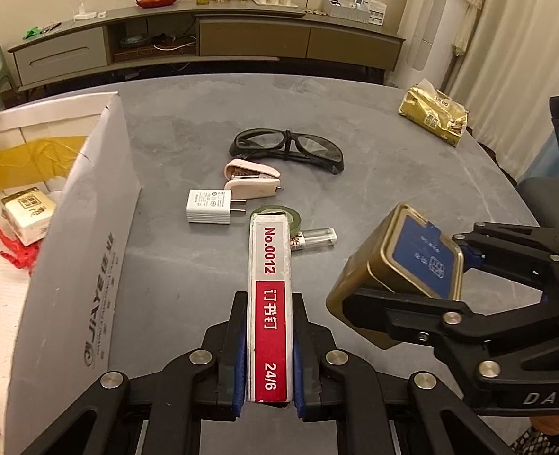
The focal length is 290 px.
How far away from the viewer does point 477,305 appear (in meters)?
0.264

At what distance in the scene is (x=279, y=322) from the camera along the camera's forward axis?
90 millimetres

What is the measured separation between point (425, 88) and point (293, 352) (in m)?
0.575

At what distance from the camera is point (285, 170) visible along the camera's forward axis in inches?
13.71

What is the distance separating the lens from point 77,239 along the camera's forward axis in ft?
0.478

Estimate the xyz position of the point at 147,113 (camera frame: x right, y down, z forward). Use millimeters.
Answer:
(-205, -178, 398)

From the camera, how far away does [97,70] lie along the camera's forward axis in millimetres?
1166

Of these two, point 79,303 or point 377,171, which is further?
point 377,171

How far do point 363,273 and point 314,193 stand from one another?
222 mm

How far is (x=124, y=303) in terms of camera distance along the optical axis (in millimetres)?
219

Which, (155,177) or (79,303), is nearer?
(79,303)

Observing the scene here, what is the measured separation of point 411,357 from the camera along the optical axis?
8.77 inches

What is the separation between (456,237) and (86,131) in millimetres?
315

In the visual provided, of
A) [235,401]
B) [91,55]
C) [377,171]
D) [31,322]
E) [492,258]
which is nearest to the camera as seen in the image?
[235,401]

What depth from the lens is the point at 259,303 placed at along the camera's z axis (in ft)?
0.305

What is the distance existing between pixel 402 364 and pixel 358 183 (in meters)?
0.221

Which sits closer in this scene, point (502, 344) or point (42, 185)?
point (502, 344)

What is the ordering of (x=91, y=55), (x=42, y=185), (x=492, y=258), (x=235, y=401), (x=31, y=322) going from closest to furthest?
(x=235, y=401) < (x=31, y=322) < (x=492, y=258) < (x=42, y=185) < (x=91, y=55)

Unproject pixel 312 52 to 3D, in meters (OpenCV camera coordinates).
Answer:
(0.186, -0.943, 1.365)

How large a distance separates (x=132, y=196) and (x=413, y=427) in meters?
0.292

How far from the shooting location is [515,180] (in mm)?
1305

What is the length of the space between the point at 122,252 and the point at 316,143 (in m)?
0.265

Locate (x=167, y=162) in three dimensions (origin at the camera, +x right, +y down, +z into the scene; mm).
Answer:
(-137, -80, 333)
